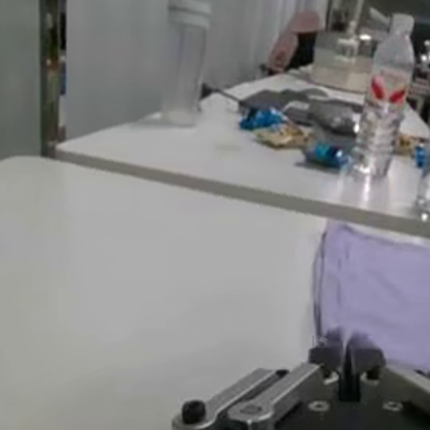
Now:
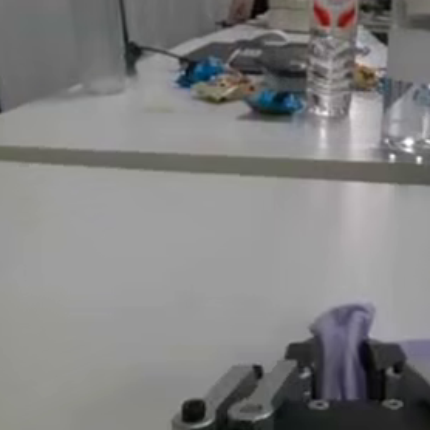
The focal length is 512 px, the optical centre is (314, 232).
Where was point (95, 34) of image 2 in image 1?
[177, 74]
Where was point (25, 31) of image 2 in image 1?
[89, 52]
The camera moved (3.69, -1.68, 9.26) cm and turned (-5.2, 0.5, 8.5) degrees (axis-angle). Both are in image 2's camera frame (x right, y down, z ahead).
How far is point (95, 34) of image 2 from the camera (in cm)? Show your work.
Match in image 1: (177, 74)
Lens distortion: small
Without the rotation = (177, 74) rotated by (5.2, -0.5, -8.5) degrees = (142, 45)
Shift in x = 142 − 95 = 47 px
Pixels from centre = 142 − 314 = -172 px
Depth = (focal length × move right − pixels from centre × move ahead) / shift = (512 × 3.69 − (-172) × 9.26) / 47 = (1889.28 − (-1592.72)) / 47 = 3482 / 47 = 74.1 cm
